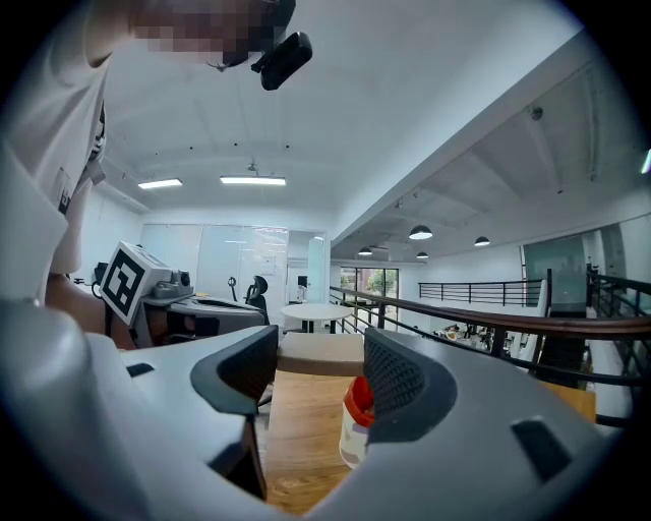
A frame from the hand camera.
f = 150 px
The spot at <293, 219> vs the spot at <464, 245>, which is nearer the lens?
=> spot at <293, 219>
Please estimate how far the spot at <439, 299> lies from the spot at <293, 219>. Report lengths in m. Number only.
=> 7.35
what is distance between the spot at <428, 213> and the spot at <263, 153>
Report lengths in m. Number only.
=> 5.21
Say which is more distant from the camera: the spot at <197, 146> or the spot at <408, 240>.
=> spot at <408, 240>
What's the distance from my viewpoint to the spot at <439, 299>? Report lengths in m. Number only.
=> 6.06
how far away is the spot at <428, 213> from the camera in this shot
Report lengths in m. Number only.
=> 4.54
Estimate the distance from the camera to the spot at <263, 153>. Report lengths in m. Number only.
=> 2.66
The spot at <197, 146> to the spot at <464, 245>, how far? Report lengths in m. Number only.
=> 8.75
